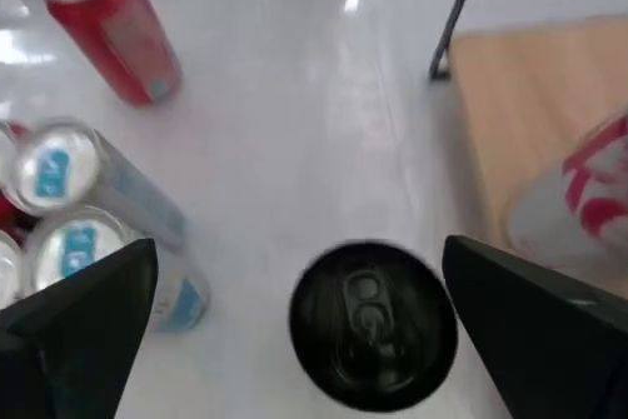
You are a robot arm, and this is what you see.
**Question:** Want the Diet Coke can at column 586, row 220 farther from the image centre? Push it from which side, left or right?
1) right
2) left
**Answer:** 2

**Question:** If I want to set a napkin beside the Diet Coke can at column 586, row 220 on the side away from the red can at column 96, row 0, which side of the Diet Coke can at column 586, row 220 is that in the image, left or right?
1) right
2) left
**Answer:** 1

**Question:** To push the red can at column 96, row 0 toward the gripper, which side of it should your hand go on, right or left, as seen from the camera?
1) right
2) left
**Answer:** 2

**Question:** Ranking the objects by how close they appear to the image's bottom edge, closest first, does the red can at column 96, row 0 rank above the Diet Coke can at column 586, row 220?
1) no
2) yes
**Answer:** 1

